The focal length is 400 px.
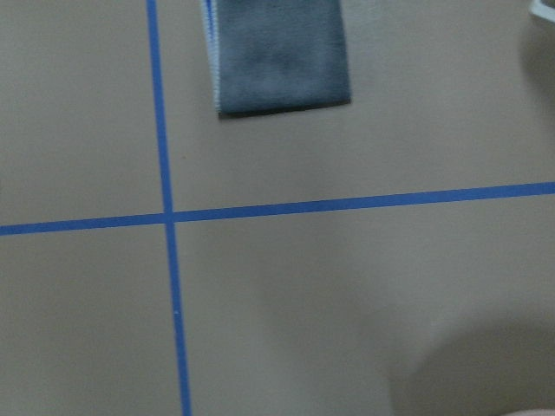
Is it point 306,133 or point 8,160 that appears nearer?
point 306,133

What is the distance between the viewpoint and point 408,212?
35.7cm

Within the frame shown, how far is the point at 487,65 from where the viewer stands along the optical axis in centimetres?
34.2

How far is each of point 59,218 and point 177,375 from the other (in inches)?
7.88

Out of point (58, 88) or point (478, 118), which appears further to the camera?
point (58, 88)

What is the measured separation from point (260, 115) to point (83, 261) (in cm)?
23.3

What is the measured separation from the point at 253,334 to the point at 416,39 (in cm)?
30.7

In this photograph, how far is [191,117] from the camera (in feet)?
1.271

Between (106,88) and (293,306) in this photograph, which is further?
(106,88)

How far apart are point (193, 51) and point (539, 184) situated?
0.333 meters

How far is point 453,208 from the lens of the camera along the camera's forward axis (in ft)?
1.149

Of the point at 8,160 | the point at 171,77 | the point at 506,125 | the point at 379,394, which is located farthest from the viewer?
the point at 8,160

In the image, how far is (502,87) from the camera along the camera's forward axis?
1.118 ft

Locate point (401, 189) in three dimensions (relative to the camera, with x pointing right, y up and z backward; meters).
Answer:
(0.109, 0.015, -0.357)

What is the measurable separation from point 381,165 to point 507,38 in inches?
5.84

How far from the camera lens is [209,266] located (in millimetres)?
388

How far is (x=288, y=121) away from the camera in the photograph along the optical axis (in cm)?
37.2

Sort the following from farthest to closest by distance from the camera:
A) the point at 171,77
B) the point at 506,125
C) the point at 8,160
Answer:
the point at 8,160, the point at 171,77, the point at 506,125

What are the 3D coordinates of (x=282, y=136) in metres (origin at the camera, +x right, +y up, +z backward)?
(0.003, 0.065, -0.373)

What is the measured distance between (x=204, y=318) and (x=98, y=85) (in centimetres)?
25.5

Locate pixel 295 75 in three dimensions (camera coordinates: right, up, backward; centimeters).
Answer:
(1.5, 11.7, -35.9)

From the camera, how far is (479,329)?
0.349 m

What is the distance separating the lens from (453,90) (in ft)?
1.140
